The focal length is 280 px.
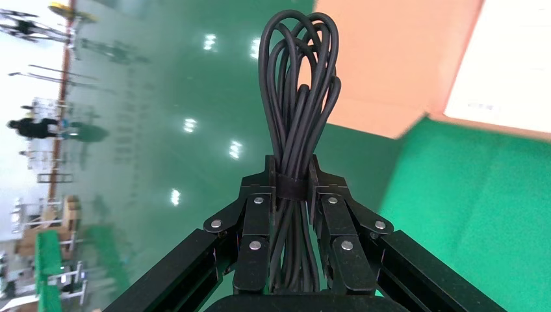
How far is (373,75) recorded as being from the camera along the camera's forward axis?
0.435 metres

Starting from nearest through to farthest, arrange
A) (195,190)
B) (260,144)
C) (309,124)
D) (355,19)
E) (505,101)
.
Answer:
1. (309,124)
2. (505,101)
3. (355,19)
4. (260,144)
5. (195,190)

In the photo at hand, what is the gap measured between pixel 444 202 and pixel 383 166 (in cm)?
9.6

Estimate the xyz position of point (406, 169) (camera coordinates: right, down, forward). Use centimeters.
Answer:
(19.0, 1.5, 41.1)

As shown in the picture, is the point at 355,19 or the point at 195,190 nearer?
the point at 355,19

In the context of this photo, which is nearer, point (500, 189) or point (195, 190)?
point (500, 189)

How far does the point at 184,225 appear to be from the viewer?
891 mm

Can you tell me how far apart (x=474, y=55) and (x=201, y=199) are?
2.284 feet

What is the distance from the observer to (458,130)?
36.5 centimetres

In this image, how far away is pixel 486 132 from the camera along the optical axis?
1.128ft

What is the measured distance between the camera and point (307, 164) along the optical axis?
0.152 m

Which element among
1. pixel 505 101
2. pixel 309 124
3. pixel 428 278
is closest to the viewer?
pixel 428 278

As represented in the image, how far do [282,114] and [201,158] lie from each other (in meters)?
0.685

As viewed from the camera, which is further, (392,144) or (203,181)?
(203,181)

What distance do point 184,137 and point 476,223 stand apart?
2.497ft

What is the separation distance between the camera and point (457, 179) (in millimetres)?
366

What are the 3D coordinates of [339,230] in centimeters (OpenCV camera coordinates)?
(2.3, 2.6, 10.2)

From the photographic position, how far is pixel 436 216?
1.260 ft

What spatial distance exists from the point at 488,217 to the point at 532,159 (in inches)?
3.22

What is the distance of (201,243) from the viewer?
98mm

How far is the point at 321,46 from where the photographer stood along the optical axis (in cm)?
14.1

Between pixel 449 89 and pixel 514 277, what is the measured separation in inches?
9.42

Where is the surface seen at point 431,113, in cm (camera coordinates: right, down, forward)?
(21.1, -6.2, 38.2)
